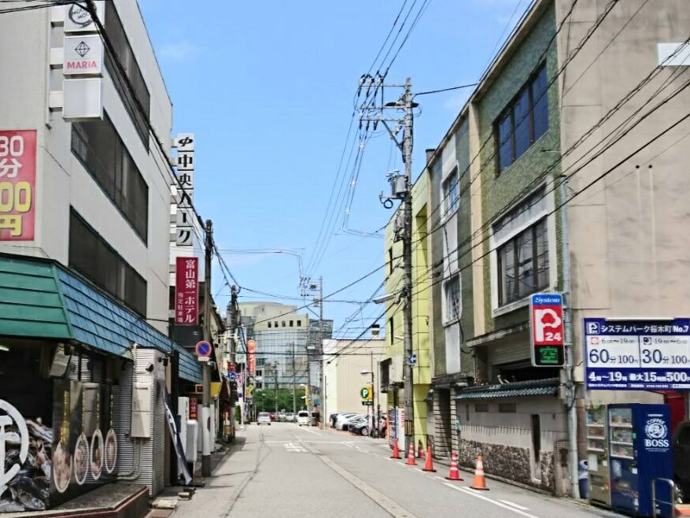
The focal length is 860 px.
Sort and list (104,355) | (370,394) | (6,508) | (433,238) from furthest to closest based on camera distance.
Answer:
(370,394), (433,238), (104,355), (6,508)

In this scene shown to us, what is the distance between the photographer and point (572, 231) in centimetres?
1928

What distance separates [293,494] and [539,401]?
6.46 m

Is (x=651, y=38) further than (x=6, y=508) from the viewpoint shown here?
Yes

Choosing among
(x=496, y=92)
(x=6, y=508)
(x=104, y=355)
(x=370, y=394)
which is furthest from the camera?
(x=370, y=394)

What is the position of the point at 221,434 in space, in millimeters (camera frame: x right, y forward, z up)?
(-6214, 43369, -8826)

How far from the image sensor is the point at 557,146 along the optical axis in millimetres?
19779

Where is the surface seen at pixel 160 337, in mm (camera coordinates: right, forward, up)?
(-4738, 22303, -2021)

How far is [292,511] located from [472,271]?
14.2 meters

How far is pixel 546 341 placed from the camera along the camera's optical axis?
18637 millimetres

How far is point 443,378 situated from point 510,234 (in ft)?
33.5

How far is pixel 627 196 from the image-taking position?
1935 cm

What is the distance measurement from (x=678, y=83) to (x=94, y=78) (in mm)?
12924

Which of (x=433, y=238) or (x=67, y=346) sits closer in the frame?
(x=67, y=346)

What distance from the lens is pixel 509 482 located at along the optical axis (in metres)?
22.8

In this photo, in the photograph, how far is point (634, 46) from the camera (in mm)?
19637

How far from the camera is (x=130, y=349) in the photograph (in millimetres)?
16334

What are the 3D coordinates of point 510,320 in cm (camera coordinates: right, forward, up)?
(451, 2319, -168)

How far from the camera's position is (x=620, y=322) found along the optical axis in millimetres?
18635

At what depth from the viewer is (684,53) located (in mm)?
19568

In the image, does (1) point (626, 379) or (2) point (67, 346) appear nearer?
(2) point (67, 346)

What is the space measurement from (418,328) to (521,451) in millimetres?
15703

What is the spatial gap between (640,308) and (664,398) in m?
2.11
